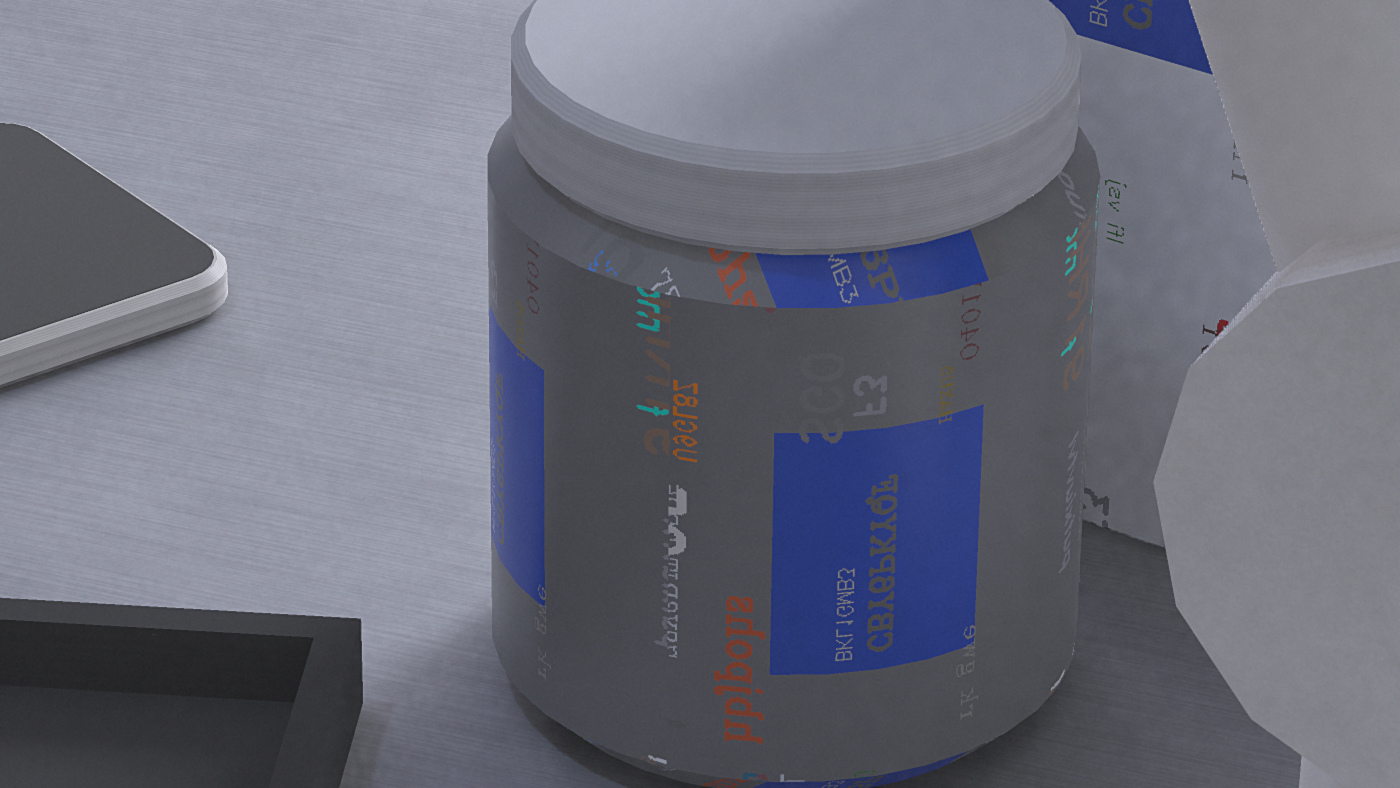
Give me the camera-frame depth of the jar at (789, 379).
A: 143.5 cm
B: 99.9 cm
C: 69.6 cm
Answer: C
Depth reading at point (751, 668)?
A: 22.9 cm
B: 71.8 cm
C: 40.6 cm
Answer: B
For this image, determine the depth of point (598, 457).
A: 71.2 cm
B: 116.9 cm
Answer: A
